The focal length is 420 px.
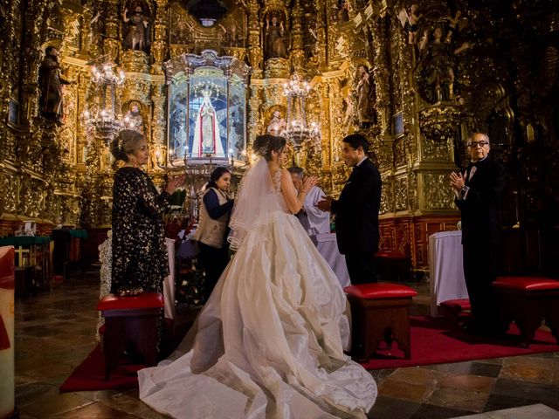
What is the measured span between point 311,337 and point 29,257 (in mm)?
6199

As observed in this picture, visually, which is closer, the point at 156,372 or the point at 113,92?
the point at 156,372

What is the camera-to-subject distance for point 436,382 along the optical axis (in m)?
2.81

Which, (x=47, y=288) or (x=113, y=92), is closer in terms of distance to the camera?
(x=47, y=288)

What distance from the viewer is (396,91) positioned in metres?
9.48

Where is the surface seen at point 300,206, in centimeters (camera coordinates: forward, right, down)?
(343, 17, -2)

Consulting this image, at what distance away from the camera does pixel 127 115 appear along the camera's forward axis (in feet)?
41.0

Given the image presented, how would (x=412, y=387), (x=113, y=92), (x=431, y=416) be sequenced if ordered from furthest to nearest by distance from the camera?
(x=113, y=92), (x=412, y=387), (x=431, y=416)

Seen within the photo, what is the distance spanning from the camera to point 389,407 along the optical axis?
2406mm

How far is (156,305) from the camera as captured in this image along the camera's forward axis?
9.70ft

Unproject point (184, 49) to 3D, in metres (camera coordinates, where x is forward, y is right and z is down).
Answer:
(13.54, -3.04, -5.15)

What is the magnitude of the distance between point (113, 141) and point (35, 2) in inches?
304

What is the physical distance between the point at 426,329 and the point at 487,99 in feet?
19.9

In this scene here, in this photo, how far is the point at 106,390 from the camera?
2.76 meters

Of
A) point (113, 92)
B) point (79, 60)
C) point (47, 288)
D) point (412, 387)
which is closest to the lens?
point (412, 387)

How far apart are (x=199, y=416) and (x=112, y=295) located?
1.34m

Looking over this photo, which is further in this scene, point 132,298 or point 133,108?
point 133,108

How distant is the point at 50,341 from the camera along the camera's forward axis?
402 cm

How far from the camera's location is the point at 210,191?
489 centimetres

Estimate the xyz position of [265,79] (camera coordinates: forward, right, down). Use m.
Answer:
(13.68, -0.47, -4.21)

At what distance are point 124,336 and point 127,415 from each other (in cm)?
73

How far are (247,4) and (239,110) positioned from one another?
364cm

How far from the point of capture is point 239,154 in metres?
13.4
